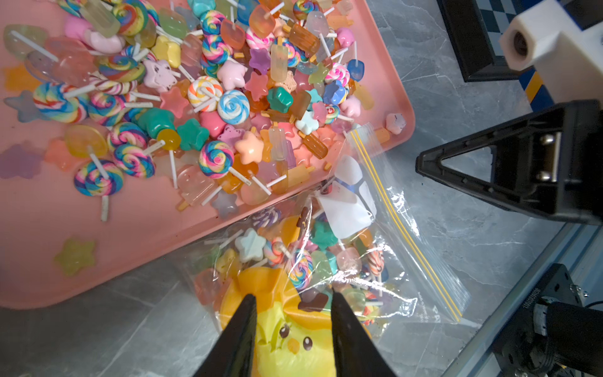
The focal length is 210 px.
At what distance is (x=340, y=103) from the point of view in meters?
0.223

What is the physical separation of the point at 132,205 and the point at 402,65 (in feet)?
1.112

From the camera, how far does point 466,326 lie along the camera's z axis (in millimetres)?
243

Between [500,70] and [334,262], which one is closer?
[334,262]

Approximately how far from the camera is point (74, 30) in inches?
5.96

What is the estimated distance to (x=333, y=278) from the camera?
15.7cm

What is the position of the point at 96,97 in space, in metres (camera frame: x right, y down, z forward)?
(-0.135, -0.056, 0.143)

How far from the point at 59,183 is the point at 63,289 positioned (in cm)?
6.4

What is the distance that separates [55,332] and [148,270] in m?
0.055

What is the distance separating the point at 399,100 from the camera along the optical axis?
0.261 meters

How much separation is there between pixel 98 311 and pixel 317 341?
14.4cm

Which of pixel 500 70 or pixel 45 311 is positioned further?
pixel 500 70

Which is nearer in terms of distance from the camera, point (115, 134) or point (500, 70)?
point (115, 134)

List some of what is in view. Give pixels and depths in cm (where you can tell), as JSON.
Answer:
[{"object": "bag", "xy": [345, 208]}, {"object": "yellow chick", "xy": [294, 339], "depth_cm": 12.5}]

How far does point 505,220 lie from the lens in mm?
302

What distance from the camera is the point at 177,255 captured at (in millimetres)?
159

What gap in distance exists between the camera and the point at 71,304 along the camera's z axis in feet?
0.442

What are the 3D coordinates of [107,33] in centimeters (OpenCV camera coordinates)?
(-13.0, -9.9, 14.6)
